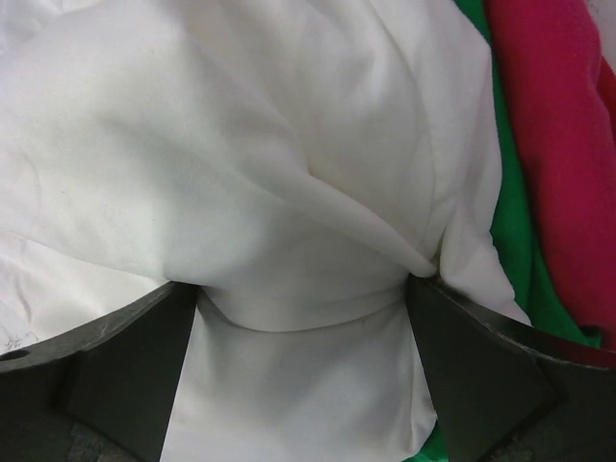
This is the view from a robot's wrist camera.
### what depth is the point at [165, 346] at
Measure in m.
approximately 0.117 m

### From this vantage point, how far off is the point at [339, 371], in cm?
approximately 13.7 cm

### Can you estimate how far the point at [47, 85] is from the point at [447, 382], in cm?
approximately 14.7 cm

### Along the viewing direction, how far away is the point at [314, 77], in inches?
approximately 4.3 in

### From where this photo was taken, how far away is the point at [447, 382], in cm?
approximately 11.1 cm

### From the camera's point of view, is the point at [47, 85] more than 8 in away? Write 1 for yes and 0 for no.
0

